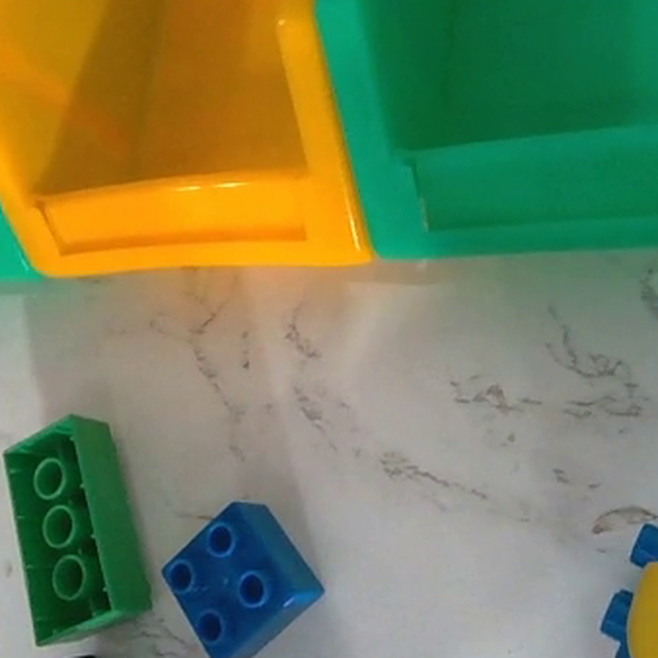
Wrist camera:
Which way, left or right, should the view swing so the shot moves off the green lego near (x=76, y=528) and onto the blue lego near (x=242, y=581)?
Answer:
Right
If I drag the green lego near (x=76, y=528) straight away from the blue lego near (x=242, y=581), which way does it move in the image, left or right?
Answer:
Left
